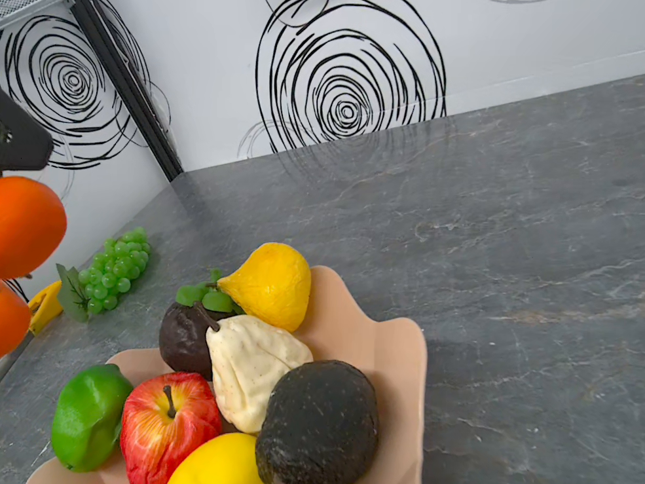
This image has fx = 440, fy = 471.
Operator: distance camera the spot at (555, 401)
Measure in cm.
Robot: Close to 26.0 cm.
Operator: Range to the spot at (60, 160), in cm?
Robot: 76.0 cm from the camera.
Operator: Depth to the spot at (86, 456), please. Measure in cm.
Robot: Estimated at 24.6 cm.
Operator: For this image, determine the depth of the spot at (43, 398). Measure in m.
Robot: Maybe 0.433 m.
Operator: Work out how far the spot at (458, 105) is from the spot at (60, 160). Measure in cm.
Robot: It comes to 67.3 cm.
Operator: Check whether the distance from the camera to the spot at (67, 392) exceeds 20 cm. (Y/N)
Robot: Y
